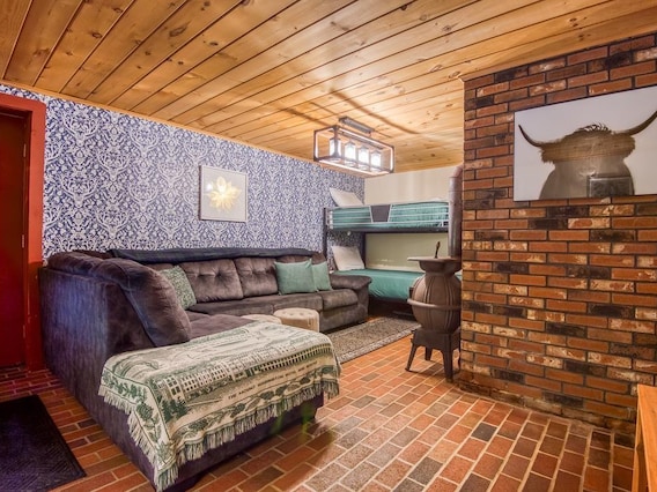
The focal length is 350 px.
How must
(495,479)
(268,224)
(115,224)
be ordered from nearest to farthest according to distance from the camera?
(495,479), (115,224), (268,224)

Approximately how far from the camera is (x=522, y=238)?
236 centimetres

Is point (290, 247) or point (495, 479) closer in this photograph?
point (495, 479)

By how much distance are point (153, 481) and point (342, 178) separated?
17.5 feet

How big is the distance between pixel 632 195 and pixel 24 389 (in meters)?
4.28

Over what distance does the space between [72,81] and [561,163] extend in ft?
12.2

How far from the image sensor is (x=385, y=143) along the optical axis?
4329 millimetres

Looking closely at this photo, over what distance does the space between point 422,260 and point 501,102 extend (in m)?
1.30

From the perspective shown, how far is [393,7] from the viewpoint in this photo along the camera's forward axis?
187 cm

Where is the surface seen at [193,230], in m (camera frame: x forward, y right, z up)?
(4.15, -1.56, 0.18)

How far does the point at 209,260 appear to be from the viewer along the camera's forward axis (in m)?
3.94

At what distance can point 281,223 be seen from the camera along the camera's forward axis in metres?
5.17

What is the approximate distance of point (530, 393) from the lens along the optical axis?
2322mm

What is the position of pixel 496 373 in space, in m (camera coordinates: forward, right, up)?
(2.47, 1.21, -0.92)

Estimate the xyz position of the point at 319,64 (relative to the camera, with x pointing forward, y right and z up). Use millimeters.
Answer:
(2514, -57, 1309)

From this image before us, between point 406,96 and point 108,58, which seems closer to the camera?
point 108,58

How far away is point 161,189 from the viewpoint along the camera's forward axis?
3857mm

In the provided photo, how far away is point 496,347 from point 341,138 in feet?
7.98

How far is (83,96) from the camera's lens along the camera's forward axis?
3.21 metres

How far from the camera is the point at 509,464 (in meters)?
1.73

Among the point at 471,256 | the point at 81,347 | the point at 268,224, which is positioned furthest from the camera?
the point at 268,224

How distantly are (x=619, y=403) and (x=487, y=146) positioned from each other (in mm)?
1839

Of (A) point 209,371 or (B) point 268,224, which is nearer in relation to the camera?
(A) point 209,371
